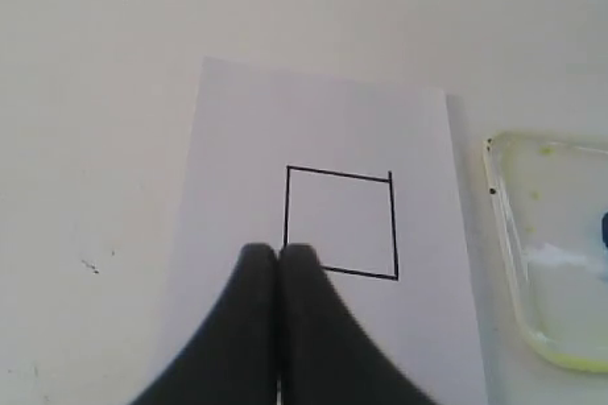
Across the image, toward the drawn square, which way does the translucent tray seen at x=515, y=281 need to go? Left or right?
left
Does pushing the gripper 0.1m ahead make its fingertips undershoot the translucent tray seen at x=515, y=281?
yes
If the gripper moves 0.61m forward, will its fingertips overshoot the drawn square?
yes
